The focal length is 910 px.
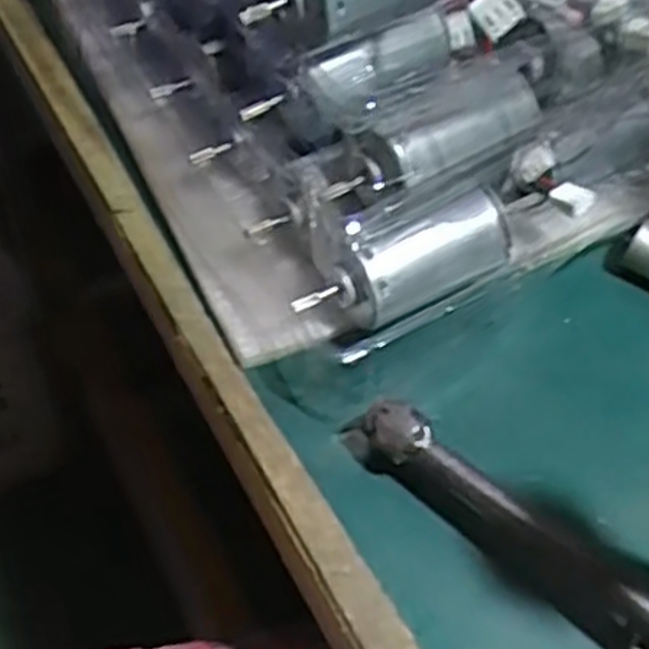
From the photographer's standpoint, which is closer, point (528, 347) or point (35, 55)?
point (528, 347)

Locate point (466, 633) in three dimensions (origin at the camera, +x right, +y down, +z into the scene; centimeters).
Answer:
(4.9, 10.7, 32.1)

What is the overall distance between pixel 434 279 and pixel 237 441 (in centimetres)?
10.1

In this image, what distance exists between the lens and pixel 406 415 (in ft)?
1.11

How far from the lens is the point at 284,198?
381 mm

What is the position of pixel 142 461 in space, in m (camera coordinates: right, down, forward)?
(-0.215, 0.162, 1.080)

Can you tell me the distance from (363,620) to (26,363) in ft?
2.16

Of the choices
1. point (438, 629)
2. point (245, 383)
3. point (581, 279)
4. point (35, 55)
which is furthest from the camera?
point (35, 55)

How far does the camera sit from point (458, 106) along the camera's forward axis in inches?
13.83

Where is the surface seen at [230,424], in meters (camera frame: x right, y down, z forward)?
(-0.037, 0.039, 0.361)

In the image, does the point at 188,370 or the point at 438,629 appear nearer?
the point at 438,629

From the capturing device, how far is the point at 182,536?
3.835ft

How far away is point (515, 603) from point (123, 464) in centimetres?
81.2

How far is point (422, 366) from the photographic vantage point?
370 mm

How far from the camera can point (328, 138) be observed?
1.206 feet

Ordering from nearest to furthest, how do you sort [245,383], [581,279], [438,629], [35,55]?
[438,629]
[245,383]
[581,279]
[35,55]

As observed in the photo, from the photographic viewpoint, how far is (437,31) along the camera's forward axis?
0.37 m

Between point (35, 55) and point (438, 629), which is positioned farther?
point (35, 55)

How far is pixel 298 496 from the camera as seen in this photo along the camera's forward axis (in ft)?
1.12

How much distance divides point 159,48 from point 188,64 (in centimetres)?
1.9

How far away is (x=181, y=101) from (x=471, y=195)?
158 millimetres

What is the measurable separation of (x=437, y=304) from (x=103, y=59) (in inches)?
9.00

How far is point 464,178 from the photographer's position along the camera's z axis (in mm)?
348
